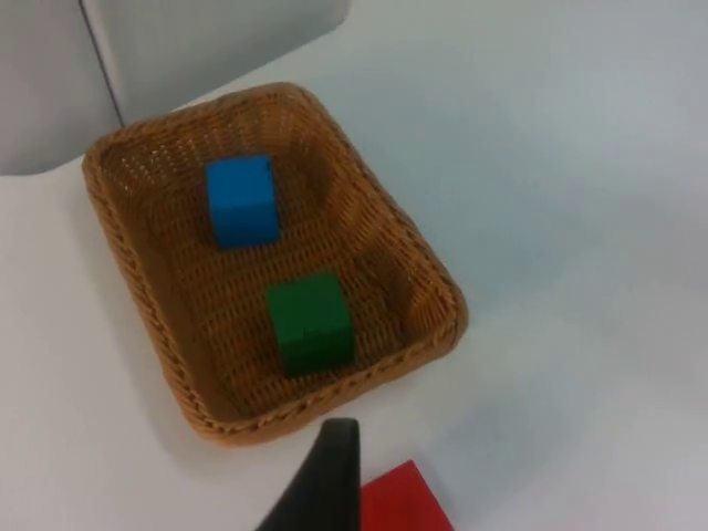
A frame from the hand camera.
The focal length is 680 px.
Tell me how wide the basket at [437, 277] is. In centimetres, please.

19.6 centimetres

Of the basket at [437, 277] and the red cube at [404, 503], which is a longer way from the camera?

the basket

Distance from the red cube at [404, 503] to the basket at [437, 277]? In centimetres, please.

15.2 centimetres

